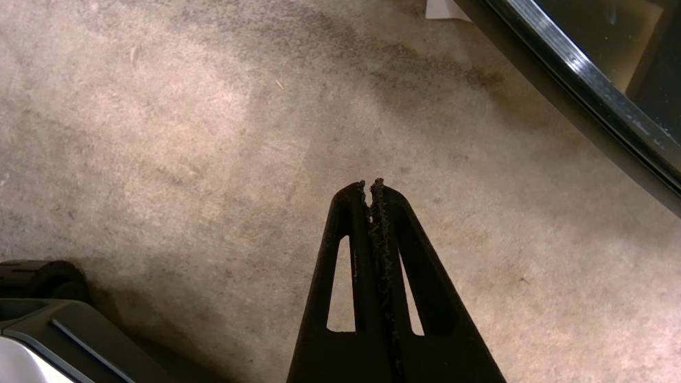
Euclidean the carpet at column 159, row 138–pixel column 520, row 95 = 41 cm
more distant: pixel column 8, row 326 or the carpet at column 159, row 138 = The carpet at column 159, row 138
pixel column 520, row 95 z distance from camera = 51 cm
estimated 3D distance, pixel column 274, row 370 to pixel column 102, row 348 = 25 cm
pixel column 4, row 366 z-depth = 29 cm
d(pixel column 405, row 79, pixel column 199, row 382) = 41 cm
